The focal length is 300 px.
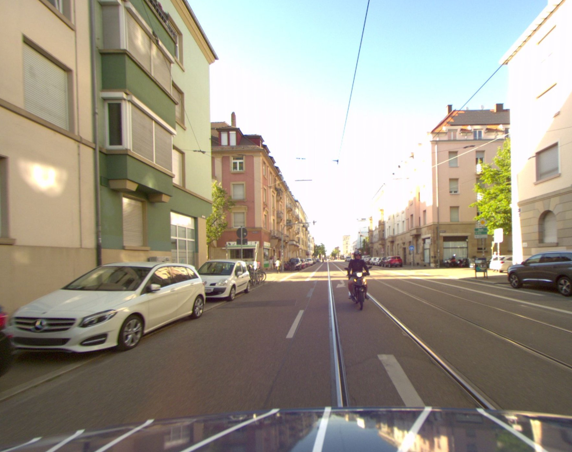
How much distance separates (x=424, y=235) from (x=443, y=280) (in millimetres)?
20962

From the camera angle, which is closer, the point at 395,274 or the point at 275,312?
the point at 275,312

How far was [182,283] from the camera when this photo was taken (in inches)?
311

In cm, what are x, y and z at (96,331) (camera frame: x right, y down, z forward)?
(-305, 176, 522)

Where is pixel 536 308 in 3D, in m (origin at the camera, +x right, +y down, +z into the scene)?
(7.08, 2.30, 7.20)

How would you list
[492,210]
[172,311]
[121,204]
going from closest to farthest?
[172,311]
[121,204]
[492,210]

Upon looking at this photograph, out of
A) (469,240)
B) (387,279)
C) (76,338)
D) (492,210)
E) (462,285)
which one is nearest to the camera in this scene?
(76,338)

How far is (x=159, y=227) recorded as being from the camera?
47.6 ft

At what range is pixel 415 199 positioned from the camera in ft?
123

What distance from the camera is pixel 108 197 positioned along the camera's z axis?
11.6 meters

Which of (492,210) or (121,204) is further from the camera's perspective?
(492,210)

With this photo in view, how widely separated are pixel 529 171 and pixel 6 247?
76.0 ft

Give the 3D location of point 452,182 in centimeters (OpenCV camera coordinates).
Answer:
(1971, -509, 3292)

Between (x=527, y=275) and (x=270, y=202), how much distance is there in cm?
3237

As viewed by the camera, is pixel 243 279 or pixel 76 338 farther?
pixel 243 279

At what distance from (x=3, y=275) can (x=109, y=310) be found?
14.1 ft

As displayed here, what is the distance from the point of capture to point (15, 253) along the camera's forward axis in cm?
827

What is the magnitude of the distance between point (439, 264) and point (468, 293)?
23935mm

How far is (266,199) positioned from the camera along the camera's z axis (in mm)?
39120

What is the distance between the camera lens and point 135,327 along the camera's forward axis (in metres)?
5.84

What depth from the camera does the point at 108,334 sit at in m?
5.23

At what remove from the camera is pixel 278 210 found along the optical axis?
1850 inches

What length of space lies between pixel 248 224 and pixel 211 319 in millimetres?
27315
